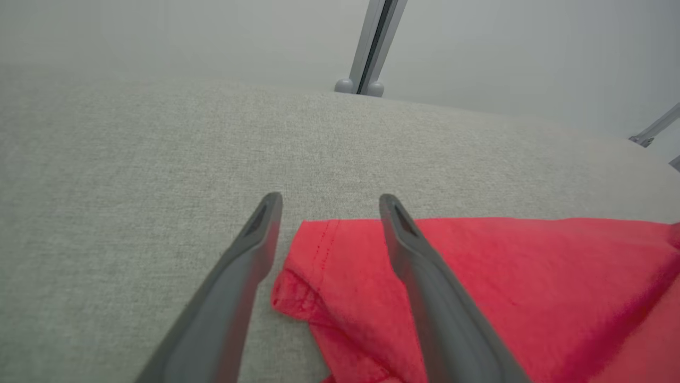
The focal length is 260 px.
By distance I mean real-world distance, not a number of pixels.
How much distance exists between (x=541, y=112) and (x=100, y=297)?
0.95m

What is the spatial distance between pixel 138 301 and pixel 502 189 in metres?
0.26

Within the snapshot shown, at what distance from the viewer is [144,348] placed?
4.06 inches

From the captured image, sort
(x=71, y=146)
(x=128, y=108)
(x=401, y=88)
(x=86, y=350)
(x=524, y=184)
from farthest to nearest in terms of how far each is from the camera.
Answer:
1. (x=401, y=88)
2. (x=524, y=184)
3. (x=128, y=108)
4. (x=71, y=146)
5. (x=86, y=350)

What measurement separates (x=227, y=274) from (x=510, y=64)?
751 mm

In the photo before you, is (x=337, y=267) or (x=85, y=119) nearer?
(x=337, y=267)

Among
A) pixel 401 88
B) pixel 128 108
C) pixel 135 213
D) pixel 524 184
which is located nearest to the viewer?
pixel 135 213

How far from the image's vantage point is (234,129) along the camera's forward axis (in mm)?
205

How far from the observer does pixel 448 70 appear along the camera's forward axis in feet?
1.96

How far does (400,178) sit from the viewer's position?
20.0cm

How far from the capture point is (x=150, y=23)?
0.43 m

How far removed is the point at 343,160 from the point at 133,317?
0.500 feet

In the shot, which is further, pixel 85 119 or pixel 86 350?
pixel 85 119

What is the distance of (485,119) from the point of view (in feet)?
1.00

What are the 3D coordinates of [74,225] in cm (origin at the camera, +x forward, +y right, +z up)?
(12.9, -13.9, -2.1)

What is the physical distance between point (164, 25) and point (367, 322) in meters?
0.57

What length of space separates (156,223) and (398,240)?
0.13 metres

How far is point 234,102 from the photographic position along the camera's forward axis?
0.23 meters

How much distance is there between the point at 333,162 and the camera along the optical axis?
19.9cm

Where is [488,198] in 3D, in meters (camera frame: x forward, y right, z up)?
(0.207, 0.119, -0.011)

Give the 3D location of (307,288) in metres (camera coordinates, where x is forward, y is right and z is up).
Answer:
(0.129, -0.016, -0.051)

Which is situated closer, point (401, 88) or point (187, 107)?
point (187, 107)

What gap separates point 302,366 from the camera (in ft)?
0.36
